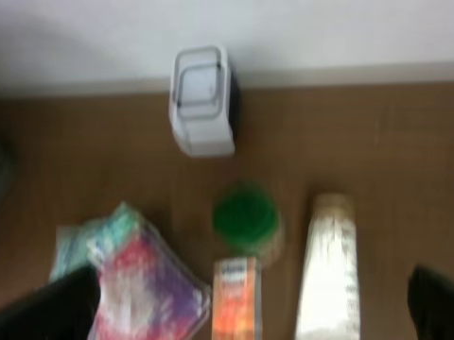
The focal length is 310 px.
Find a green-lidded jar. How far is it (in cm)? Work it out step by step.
Location: (247, 223)
Opposite edges: (230, 246), (273, 203)
Size in the image = sqrt((273 - 230)^2 + (246 - 203)^2) = 61 px
Physical size ≈ 6.5 cm
Depth = focal length * physical size / size in the image = 310 * 6.5 / 61 = 33.0 cm
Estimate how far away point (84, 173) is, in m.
0.536
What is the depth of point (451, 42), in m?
0.393
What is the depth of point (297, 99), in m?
0.476
